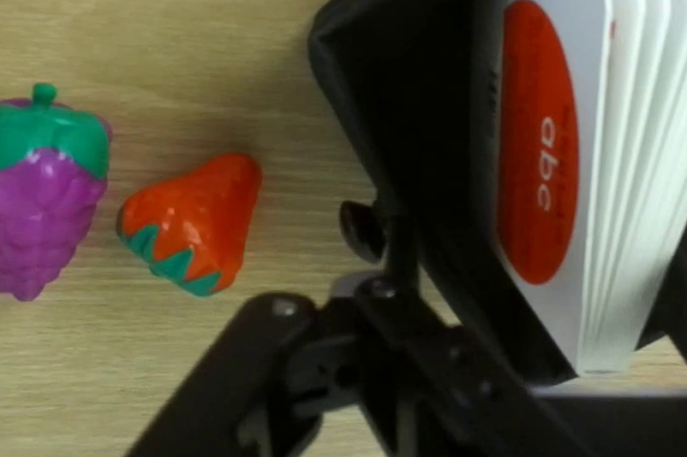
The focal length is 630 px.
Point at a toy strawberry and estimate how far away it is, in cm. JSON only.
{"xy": [194, 226], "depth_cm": 20.5}
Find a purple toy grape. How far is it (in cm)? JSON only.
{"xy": [32, 199], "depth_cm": 19.0}
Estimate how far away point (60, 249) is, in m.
0.21
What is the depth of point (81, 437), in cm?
27.3
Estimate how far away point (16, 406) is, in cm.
26.4
